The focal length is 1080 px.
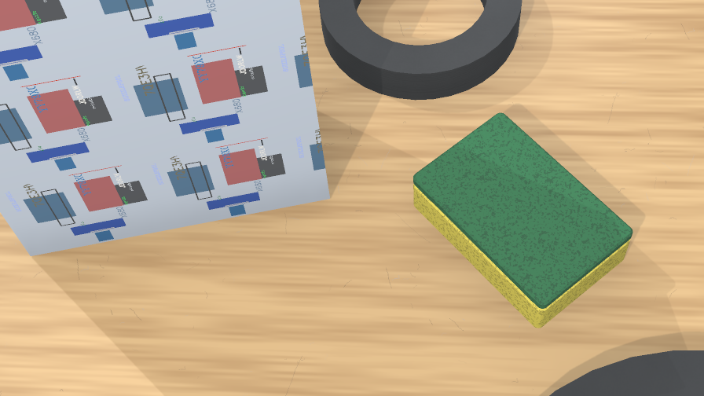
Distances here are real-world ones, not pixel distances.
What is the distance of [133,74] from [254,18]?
5.9cm

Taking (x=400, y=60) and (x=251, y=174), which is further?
(x=400, y=60)

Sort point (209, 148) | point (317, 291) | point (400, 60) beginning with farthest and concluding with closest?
point (400, 60) → point (317, 291) → point (209, 148)

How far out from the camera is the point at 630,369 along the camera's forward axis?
490 mm

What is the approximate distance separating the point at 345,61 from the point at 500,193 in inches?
5.01

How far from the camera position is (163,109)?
0.480m

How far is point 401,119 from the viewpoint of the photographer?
0.595m

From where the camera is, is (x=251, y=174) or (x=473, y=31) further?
(x=473, y=31)

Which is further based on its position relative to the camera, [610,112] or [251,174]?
[610,112]

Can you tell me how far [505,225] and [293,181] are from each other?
0.110m

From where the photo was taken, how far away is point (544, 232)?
52.1 cm

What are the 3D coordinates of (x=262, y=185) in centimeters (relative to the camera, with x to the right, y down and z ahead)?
(-4.6, -0.6, 54.8)

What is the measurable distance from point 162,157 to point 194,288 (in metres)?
0.077

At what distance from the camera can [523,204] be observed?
52.9 centimetres

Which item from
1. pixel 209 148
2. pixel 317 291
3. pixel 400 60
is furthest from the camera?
pixel 400 60

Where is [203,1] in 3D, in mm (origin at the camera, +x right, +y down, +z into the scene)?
(-58, -77, 425)

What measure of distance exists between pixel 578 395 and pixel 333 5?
10.15 inches

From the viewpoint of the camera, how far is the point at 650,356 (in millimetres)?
491

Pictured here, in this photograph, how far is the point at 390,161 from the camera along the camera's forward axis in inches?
22.90

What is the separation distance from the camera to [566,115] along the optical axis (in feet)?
1.935

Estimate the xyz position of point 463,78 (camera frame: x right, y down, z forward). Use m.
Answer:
(0.061, -0.065, 0.591)

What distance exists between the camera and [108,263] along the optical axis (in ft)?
1.839

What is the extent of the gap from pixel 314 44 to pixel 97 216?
16.6cm
